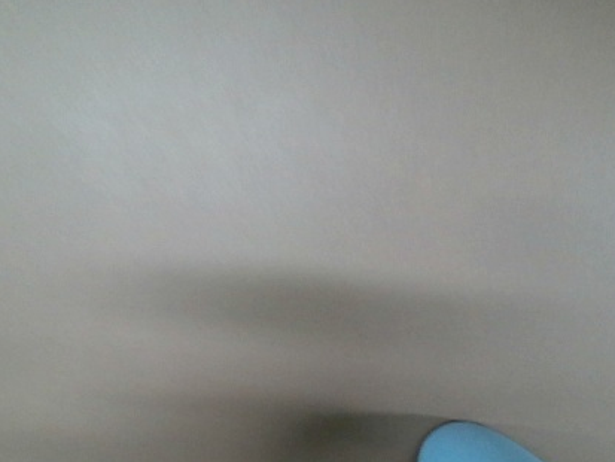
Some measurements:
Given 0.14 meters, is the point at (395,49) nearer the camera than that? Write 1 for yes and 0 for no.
0

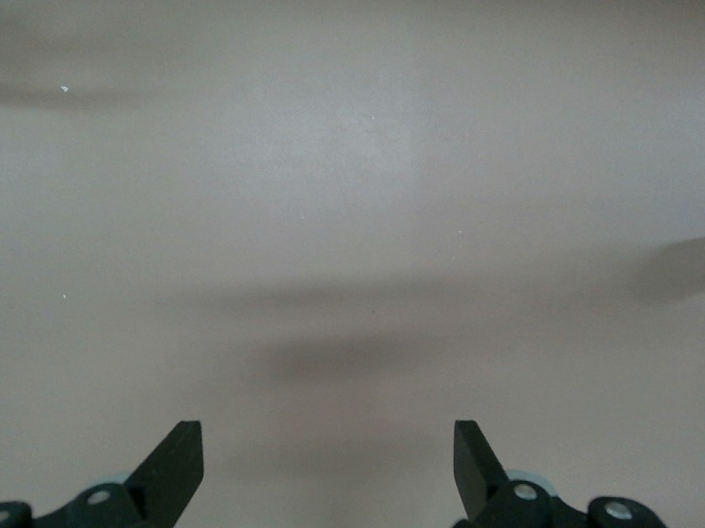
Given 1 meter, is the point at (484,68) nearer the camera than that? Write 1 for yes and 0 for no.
1

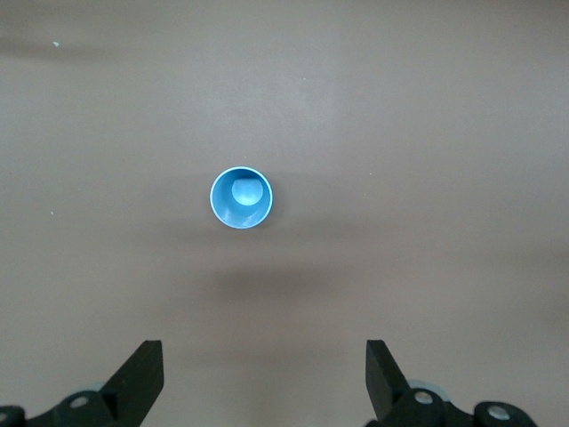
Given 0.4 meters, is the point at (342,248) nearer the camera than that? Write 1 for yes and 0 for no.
0

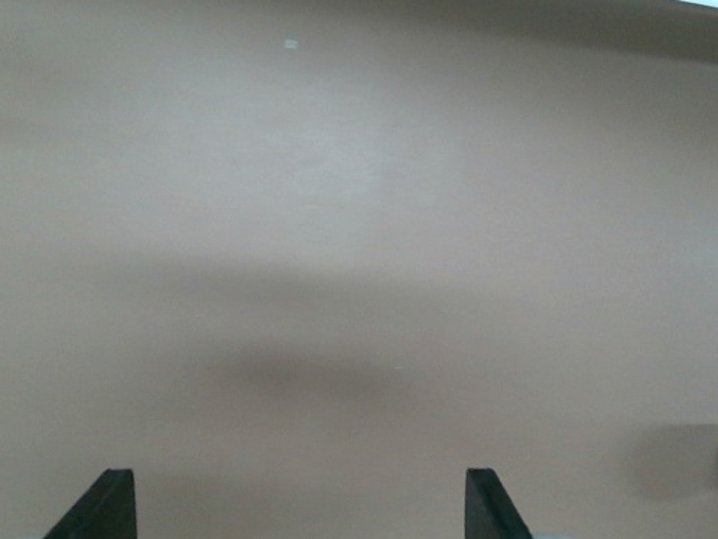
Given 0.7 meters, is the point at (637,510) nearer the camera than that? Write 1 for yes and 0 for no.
1

